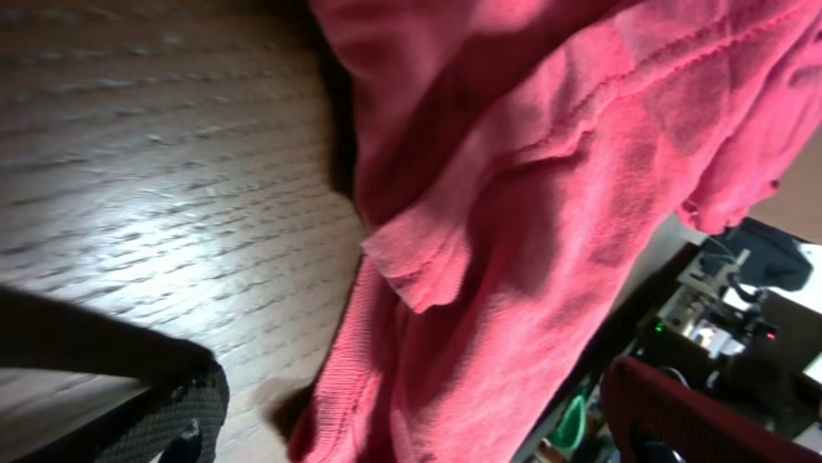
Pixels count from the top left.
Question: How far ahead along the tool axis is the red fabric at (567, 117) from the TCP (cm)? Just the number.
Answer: 1.7

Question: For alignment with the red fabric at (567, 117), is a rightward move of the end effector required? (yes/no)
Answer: Yes.

